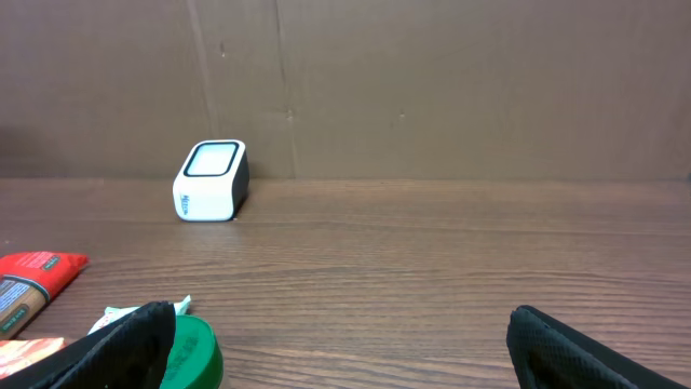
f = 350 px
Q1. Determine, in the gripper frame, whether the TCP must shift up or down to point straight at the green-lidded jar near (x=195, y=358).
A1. down

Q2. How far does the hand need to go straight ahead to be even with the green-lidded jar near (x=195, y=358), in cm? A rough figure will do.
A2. 7 cm

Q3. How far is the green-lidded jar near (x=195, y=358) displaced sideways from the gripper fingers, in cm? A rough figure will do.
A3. 9 cm to the left

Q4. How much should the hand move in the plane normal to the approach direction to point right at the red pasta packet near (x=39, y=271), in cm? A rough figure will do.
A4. 33 cm to the left and 16 cm down

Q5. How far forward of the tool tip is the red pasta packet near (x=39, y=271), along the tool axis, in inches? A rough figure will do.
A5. 9 in

